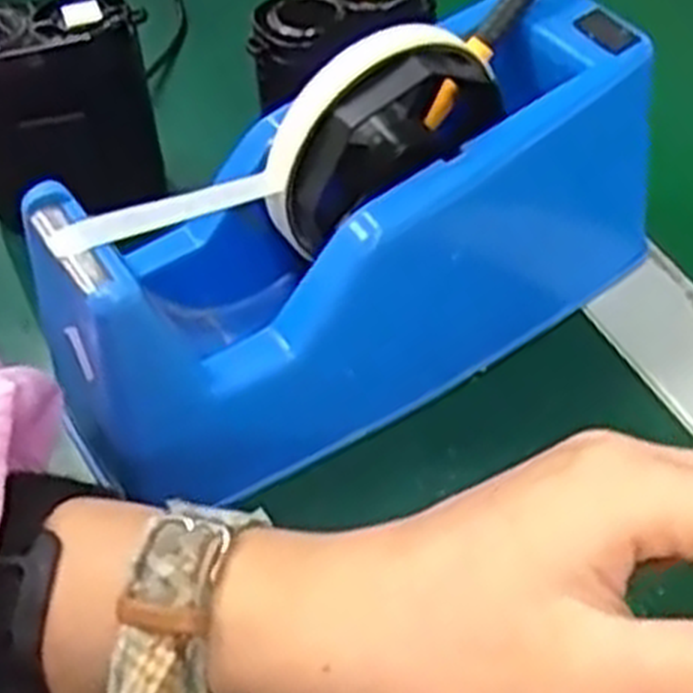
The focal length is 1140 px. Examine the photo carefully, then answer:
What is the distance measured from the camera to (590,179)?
1.179 ft

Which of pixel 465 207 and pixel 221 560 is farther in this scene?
pixel 465 207

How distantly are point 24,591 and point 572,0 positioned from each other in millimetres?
243

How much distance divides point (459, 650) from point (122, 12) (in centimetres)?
25.5

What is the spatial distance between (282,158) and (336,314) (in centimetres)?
4.8

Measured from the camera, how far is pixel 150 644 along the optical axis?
25.4cm

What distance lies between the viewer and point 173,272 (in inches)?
14.12

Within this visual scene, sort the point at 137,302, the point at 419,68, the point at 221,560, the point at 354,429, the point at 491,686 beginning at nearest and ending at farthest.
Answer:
the point at 491,686
the point at 221,560
the point at 137,302
the point at 419,68
the point at 354,429

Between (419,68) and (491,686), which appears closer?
(491,686)

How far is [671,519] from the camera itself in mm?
232

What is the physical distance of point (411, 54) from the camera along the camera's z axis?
1.065 feet

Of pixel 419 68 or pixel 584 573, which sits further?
pixel 419 68

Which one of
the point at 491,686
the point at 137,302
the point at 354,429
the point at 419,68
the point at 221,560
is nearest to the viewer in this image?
the point at 491,686

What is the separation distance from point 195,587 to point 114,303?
77mm

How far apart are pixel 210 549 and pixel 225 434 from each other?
0.08 metres

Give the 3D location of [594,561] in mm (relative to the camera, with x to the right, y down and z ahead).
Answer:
(50, 43, 236)

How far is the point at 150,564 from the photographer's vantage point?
257 millimetres

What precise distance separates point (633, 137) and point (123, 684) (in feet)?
0.75

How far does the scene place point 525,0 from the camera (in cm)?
35.8

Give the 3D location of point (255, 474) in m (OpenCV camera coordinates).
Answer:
(-0.028, 0.038, 0.350)

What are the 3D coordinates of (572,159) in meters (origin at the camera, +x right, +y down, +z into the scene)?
(0.070, -0.058, 0.350)

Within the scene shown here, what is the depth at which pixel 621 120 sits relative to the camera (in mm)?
355

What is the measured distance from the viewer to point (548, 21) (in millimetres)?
360
